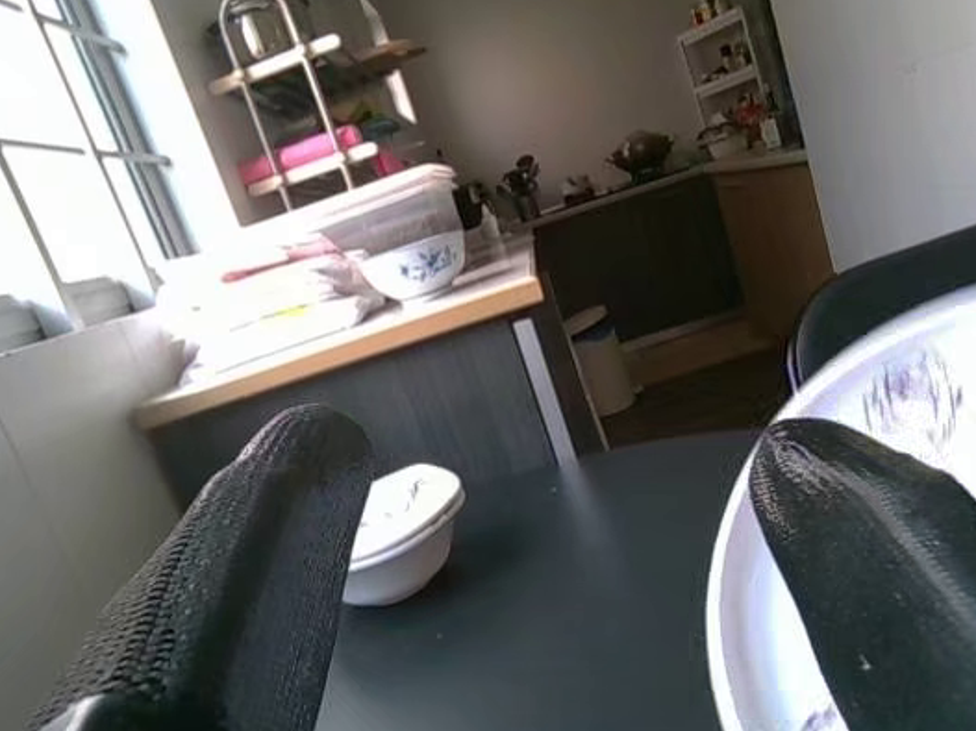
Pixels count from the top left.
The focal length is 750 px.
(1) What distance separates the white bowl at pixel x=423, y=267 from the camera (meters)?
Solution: 0.793 meters.
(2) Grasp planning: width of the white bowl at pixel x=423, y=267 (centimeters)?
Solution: My estimate is 5.5 centimeters.
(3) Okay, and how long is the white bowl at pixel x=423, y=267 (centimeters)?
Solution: Maybe 10.5 centimeters.
